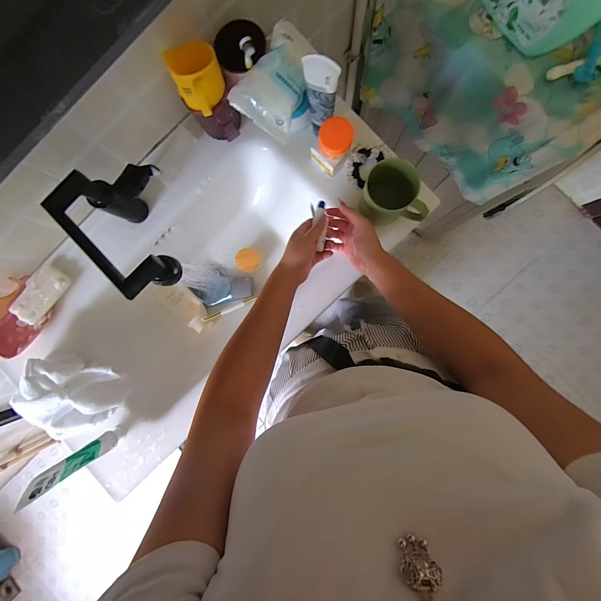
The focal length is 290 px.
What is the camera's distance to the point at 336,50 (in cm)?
77.4

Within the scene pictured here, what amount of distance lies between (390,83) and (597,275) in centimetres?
135.6

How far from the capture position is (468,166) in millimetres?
778

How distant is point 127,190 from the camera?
0.503m

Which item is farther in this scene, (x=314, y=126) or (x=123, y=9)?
(x=314, y=126)

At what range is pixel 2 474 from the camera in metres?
1.572

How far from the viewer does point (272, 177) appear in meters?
0.606

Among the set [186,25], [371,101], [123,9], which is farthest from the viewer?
[371,101]

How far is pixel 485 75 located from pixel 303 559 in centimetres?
82.0

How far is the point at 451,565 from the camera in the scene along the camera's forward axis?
0.469 ft

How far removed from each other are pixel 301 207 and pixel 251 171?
0.127m

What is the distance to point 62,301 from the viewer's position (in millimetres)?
600

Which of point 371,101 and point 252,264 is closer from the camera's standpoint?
point 252,264

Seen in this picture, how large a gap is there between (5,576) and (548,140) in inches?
123.80

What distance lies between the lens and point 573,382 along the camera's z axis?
1.436 metres

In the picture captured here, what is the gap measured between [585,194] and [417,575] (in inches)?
70.83

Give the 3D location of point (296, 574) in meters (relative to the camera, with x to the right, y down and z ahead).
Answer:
(-0.002, 0.140, 0.147)

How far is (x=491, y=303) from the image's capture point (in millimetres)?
1414

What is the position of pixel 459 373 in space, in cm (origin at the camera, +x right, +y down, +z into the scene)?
(20.0, 9.2, 36.1)

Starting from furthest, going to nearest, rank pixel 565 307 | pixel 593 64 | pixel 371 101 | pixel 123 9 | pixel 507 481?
pixel 565 307 > pixel 371 101 > pixel 593 64 > pixel 123 9 > pixel 507 481

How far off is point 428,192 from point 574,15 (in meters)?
0.339

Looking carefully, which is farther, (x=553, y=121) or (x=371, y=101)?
(x=371, y=101)

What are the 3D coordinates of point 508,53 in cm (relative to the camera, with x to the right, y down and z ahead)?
(40.7, -48.2, 55.9)
